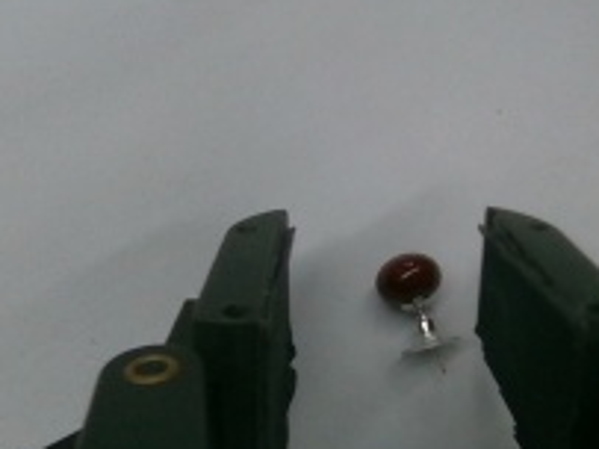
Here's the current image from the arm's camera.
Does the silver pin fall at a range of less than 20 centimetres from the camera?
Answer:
yes
